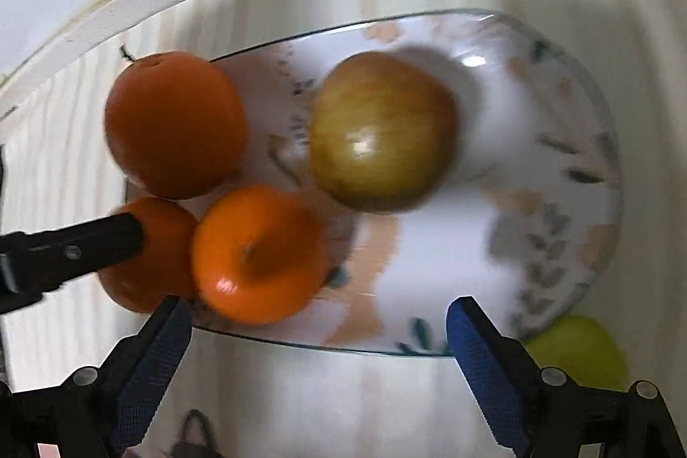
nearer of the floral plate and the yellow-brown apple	The yellow-brown apple.
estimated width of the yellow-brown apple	6 cm.
